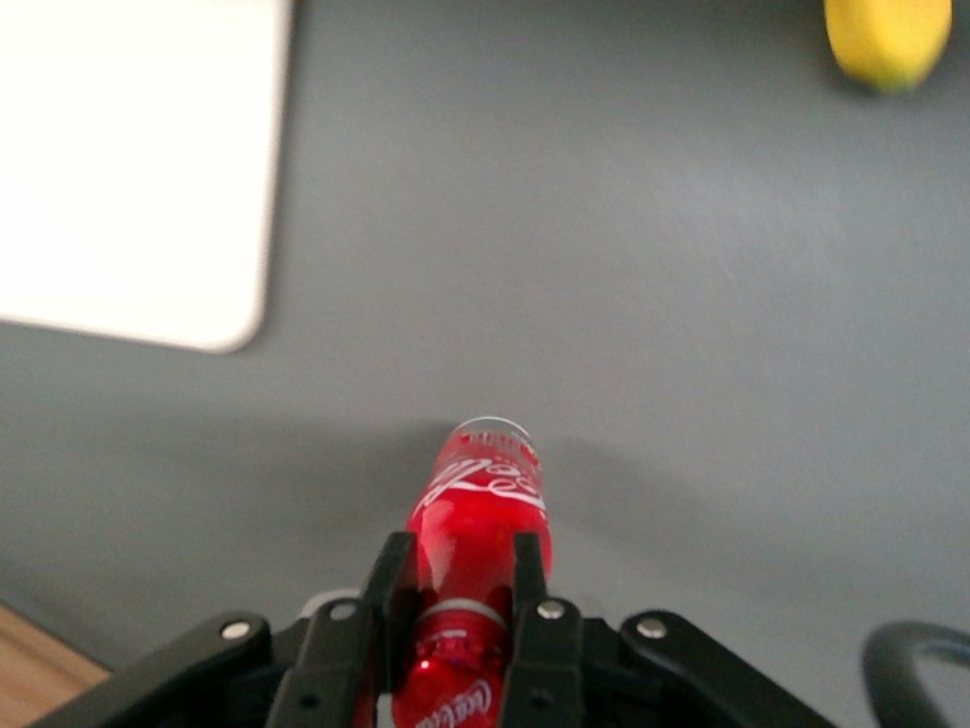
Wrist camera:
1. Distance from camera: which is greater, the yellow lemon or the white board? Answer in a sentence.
The white board lies farther out.
